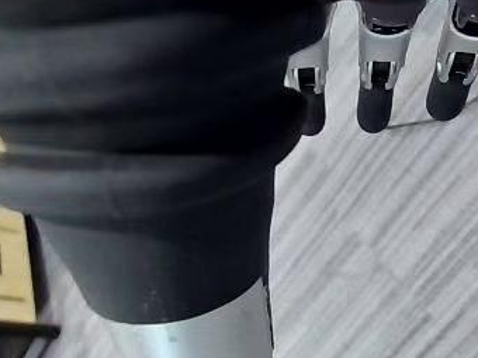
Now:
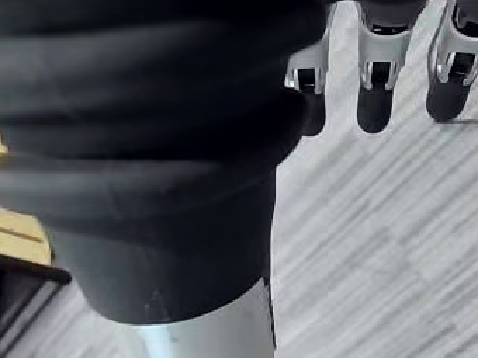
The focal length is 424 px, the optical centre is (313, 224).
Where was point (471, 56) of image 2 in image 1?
on the gripper
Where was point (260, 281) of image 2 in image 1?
on the gripper
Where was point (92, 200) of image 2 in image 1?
on the gripper
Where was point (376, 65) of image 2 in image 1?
on the gripper
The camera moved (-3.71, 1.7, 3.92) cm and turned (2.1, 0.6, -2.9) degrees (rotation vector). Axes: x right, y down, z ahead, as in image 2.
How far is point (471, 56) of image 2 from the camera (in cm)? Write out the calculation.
Same point in image 1: it moves with the camera, so can't triangulate
Depth ≈ 15.7 cm
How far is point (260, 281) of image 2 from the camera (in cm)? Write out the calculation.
Same point in image 1: it moves with the camera, so can't triangulate
Depth ≈ 10.8 cm
